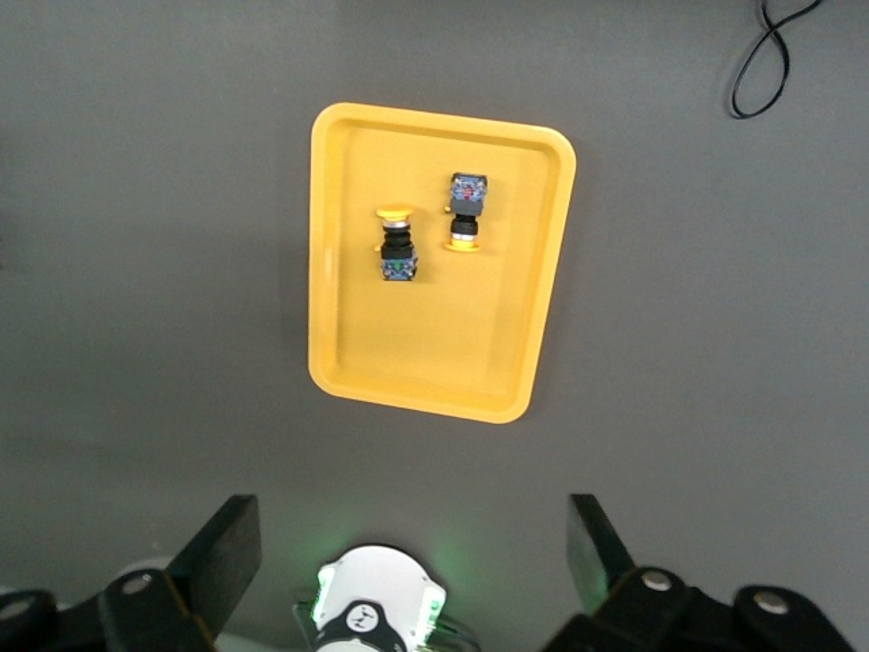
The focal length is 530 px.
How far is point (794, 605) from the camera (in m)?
0.093
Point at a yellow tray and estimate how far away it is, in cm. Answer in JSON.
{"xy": [444, 342], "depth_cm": 62.5}
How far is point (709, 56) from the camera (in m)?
0.480
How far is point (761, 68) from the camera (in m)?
0.477
